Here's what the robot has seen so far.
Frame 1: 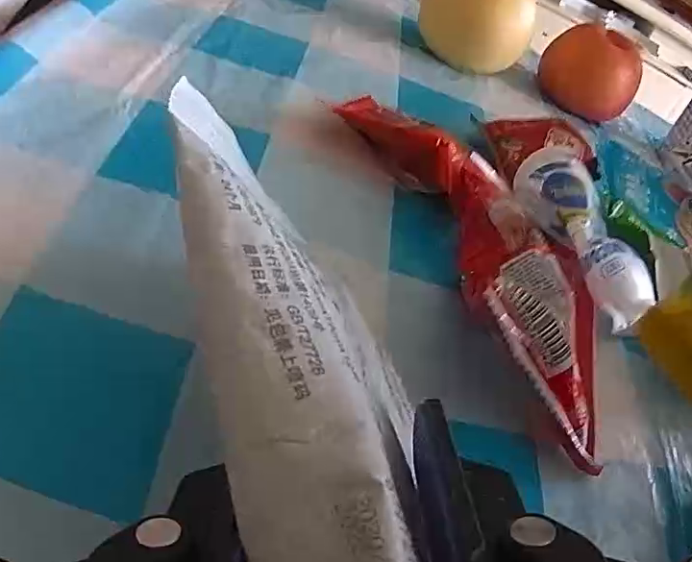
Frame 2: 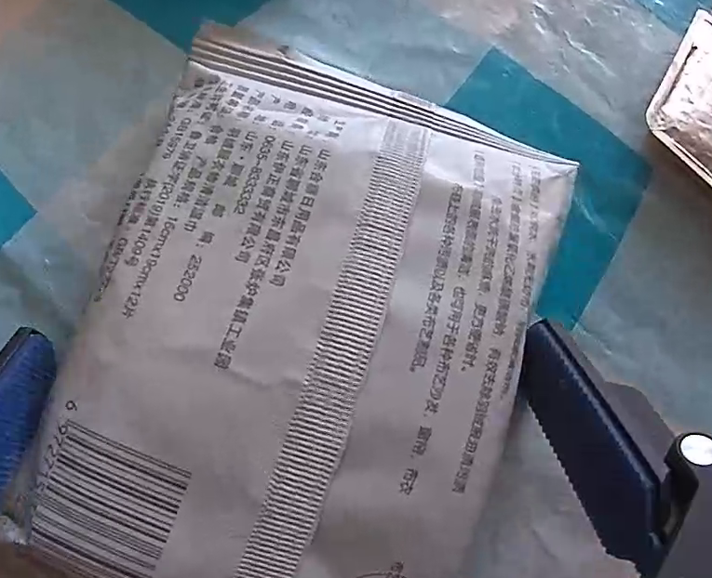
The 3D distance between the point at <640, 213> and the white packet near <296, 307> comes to 4 in.
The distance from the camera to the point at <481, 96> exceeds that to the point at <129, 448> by 2 in.
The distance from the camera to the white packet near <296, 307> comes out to 4 in.
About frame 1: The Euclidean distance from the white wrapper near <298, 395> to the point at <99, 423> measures 3 in.
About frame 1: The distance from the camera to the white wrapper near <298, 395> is 3 in.
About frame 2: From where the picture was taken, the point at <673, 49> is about 6 in away.
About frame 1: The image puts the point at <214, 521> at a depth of 3 in.
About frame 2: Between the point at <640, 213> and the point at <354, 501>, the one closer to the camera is the point at <354, 501>.
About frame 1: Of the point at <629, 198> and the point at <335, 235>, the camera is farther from the point at <629, 198>.
